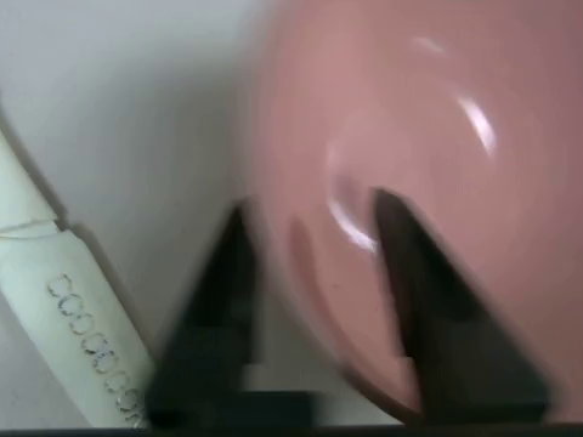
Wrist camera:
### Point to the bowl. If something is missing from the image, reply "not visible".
[485, 182]

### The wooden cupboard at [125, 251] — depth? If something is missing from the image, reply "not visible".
not visible

